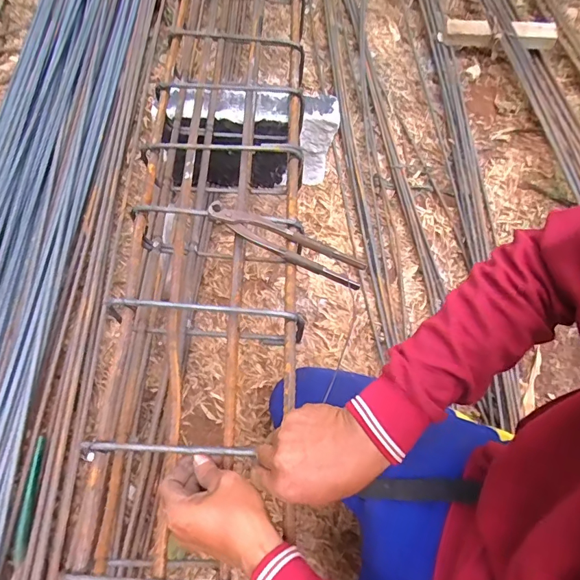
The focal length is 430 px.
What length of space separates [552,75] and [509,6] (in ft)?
0.679

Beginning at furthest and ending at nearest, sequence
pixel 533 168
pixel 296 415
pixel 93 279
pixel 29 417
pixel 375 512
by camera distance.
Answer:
1. pixel 533 168
2. pixel 93 279
3. pixel 29 417
4. pixel 375 512
5. pixel 296 415

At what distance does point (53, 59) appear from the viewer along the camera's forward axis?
110.9 centimetres

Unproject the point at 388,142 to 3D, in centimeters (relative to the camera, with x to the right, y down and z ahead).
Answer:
(24.2, -36.3, 104.6)

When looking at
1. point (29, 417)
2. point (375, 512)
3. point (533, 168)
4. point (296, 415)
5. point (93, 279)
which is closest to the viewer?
point (296, 415)

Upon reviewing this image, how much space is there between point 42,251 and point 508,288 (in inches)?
32.90

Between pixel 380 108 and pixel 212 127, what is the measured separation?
0.515 meters

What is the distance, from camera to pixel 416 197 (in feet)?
3.248

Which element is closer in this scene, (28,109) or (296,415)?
(296,415)

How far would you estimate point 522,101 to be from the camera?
1015 mm

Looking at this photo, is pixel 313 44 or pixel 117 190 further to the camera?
pixel 313 44

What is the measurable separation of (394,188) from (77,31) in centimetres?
95.6

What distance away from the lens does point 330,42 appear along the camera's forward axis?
113.5cm

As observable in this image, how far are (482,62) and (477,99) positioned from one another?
110 millimetres

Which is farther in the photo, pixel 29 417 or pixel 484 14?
pixel 484 14

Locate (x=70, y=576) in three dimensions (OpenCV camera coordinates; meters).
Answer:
(-0.204, 0.267, 0.397)

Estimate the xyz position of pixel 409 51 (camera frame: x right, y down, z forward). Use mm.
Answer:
(311, -622, 1109)

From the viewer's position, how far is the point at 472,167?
3.198 ft

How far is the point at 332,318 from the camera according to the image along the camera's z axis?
831mm

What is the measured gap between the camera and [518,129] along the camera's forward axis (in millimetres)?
989

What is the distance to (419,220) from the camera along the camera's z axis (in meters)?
0.965

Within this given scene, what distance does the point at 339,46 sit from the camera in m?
1.131

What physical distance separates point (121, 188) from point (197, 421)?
1.776ft
